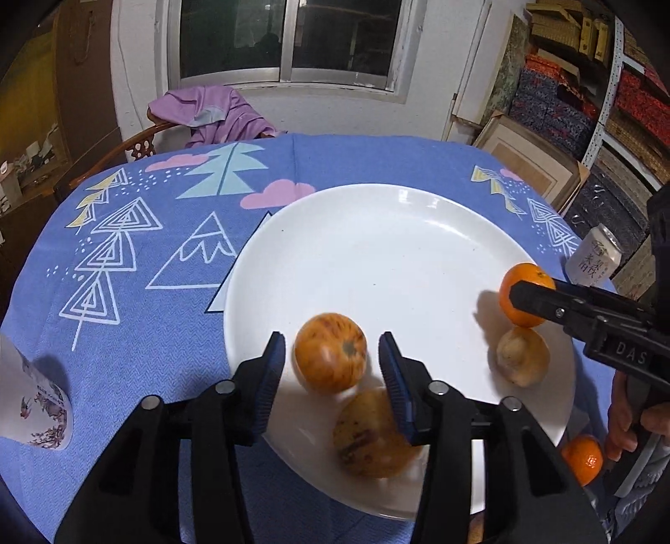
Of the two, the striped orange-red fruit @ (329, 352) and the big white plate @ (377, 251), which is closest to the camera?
striped orange-red fruit
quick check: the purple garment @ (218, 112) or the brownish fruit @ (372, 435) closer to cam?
brownish fruit
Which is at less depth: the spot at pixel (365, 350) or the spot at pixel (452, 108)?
spot at pixel (365, 350)
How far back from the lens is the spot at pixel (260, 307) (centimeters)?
14.2
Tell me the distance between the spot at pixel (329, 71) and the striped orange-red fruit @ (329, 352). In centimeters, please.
130.9
